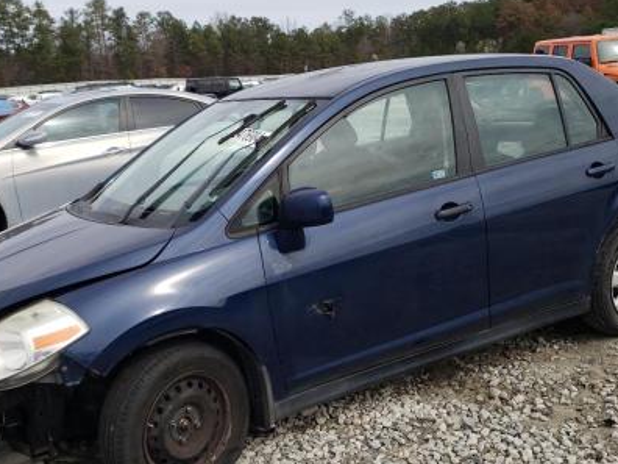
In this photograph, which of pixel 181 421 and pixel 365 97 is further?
pixel 365 97

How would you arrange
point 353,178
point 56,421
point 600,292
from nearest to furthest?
point 56,421, point 353,178, point 600,292

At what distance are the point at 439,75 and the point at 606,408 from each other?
1827 millimetres

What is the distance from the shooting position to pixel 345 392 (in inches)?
136

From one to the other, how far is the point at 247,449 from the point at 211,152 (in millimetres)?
1418

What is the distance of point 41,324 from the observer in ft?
9.48

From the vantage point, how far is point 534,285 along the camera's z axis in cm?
402

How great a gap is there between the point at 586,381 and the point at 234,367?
1976 mm

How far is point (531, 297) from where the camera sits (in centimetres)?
403

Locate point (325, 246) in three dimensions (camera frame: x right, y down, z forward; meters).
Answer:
(0.07, 0.06, 3.31)

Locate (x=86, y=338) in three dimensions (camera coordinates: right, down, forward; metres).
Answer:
(-0.84, 0.40, 2.85)

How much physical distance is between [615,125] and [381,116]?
158cm

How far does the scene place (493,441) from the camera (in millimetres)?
3462

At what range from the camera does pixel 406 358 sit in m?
3.62

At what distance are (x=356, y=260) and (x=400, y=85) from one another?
953 millimetres

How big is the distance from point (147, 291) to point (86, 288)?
10.0 inches

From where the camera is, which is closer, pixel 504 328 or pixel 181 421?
pixel 181 421

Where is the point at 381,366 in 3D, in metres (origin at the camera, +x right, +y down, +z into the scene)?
(0.34, 0.63, 3.55)

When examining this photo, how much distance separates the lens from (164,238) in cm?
318

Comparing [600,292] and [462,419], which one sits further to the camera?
[600,292]

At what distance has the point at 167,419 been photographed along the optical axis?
300cm

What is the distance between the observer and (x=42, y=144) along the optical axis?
7.58m

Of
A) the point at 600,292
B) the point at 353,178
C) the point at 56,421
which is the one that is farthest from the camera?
the point at 600,292
